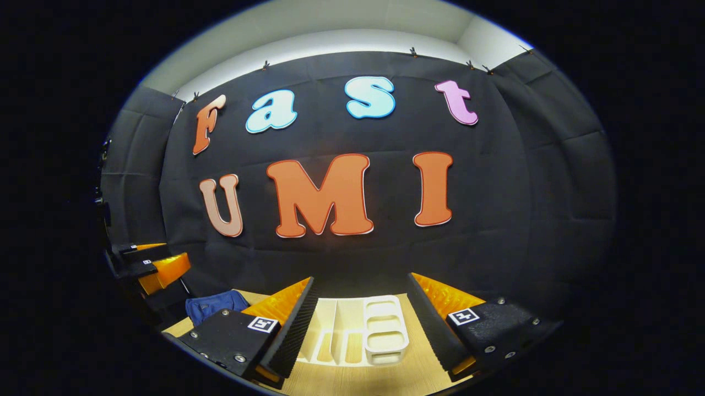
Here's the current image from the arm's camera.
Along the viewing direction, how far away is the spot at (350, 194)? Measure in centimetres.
That's 69.5 centimetres.
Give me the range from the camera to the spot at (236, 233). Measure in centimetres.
Maybe 72.7 centimetres.
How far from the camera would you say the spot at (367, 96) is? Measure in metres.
Its depth is about 0.680 metres.
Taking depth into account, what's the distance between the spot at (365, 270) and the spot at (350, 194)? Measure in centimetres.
Best guess: 36.3 centimetres.
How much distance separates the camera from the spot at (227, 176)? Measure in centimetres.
Looks like 71.9 centimetres.
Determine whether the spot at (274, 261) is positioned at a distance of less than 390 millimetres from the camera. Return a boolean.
False
